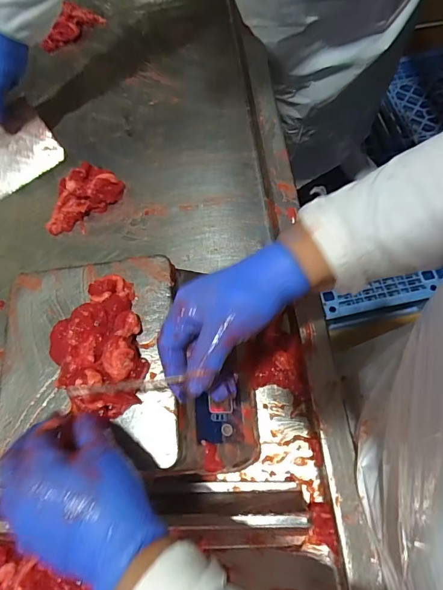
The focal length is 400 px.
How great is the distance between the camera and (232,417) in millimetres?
439

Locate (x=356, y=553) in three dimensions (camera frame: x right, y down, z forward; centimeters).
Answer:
(13.3, 25.6, 39.4)

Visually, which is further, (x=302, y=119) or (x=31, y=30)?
(x=302, y=119)

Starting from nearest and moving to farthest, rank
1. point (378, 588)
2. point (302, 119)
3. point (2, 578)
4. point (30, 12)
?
point (378, 588) < point (2, 578) < point (30, 12) < point (302, 119)

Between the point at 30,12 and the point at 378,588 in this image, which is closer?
the point at 378,588

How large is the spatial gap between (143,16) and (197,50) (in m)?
0.159

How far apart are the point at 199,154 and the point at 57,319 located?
364mm

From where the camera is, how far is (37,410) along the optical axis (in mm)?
400

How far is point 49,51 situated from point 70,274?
587 mm

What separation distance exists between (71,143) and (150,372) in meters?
0.477

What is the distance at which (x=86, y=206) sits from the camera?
624 mm

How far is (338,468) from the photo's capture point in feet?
1.399

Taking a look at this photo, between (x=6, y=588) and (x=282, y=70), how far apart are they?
0.840 m

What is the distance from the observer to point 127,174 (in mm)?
649

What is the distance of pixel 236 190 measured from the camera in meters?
0.615

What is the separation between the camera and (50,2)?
21.64 inches

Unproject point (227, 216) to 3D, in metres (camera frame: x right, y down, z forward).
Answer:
(0.009, -0.118, 0.601)

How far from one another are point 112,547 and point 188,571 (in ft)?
0.179

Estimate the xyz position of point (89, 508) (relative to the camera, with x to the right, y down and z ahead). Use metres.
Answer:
(-0.091, 0.148, 0.276)

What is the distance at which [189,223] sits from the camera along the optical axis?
0.606 m

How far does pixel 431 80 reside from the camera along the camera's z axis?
134.8 cm

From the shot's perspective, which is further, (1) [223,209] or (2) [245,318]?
(1) [223,209]

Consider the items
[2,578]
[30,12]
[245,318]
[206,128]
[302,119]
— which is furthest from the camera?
[302,119]
